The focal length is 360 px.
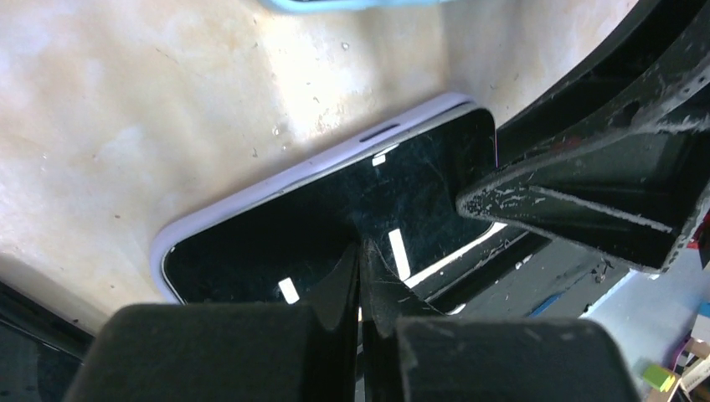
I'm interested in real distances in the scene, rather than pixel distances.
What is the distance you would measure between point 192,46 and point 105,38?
0.88 inches

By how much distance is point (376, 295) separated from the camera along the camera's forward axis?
9.0 centimetres

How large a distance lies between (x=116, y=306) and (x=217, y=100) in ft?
0.27

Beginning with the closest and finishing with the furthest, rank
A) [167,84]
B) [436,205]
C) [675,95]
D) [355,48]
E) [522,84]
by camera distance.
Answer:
[675,95] → [167,84] → [355,48] → [436,205] → [522,84]

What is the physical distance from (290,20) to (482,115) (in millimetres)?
88

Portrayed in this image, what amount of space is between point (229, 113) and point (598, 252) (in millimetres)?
150

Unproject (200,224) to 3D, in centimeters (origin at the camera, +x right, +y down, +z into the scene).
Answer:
(-5.5, 0.8, 12.3)

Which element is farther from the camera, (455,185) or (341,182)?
(455,185)

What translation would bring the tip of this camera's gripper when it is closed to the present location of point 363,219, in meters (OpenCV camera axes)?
(0.001, -0.012, 0.002)

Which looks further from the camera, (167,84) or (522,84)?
(522,84)

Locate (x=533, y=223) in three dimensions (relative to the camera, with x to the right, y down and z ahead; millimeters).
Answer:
(74, 10, 155)

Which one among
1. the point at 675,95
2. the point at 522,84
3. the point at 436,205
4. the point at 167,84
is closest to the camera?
the point at 675,95

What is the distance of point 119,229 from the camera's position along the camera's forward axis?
0.390 ft

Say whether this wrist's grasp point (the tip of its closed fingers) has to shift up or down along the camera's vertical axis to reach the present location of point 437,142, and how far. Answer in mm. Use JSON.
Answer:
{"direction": "up", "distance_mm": 44}

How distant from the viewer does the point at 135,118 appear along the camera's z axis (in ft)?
0.36

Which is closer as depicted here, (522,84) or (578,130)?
(578,130)

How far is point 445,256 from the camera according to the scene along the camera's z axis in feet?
0.61

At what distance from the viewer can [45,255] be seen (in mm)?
111

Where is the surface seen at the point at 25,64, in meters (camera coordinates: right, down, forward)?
(-0.088, -0.036, 0.094)

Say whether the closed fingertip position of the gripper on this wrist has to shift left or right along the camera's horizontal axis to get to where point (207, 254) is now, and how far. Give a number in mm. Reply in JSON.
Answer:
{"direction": "left", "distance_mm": 53}

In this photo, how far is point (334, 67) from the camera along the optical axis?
137 millimetres

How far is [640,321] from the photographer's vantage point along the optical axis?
455 mm

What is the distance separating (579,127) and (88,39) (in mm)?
151

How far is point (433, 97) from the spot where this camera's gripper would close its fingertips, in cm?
7.6

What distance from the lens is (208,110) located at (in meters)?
0.12

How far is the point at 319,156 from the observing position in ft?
0.47

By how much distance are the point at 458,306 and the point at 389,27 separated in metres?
0.17
